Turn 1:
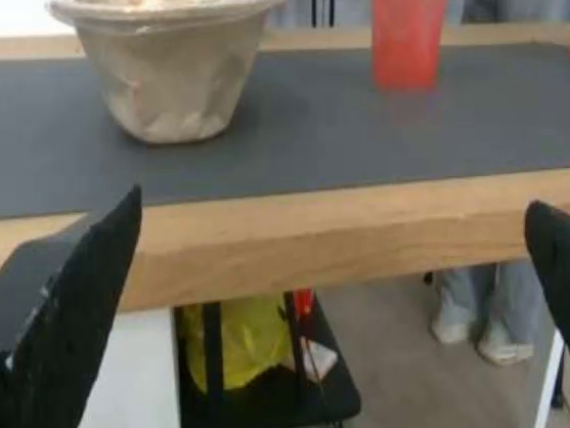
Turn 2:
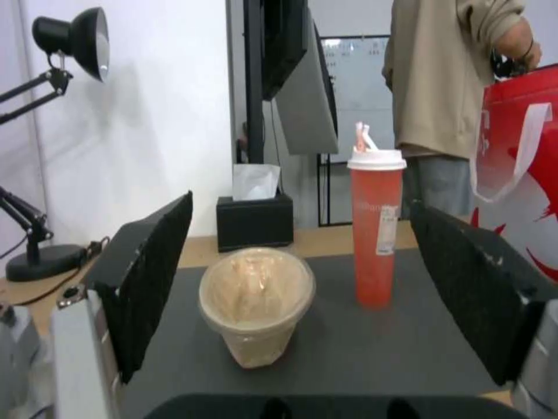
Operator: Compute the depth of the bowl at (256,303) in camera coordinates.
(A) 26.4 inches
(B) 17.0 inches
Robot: B
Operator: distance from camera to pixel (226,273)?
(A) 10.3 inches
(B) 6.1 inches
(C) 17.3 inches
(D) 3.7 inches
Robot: C
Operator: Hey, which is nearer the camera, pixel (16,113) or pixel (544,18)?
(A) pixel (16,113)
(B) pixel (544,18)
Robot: A
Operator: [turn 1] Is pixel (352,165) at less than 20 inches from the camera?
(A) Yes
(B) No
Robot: A
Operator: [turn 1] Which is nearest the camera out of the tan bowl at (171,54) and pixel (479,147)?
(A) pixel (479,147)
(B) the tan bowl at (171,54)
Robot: B
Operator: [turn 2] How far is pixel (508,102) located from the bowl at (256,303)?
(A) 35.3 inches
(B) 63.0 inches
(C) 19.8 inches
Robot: C
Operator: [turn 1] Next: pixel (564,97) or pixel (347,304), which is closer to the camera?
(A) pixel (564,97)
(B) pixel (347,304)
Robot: A
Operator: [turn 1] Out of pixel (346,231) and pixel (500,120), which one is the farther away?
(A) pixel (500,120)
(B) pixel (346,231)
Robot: A
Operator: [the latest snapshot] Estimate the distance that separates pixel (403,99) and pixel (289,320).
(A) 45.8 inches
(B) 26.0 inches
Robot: A
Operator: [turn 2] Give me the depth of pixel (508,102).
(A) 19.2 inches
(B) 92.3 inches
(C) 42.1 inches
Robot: A
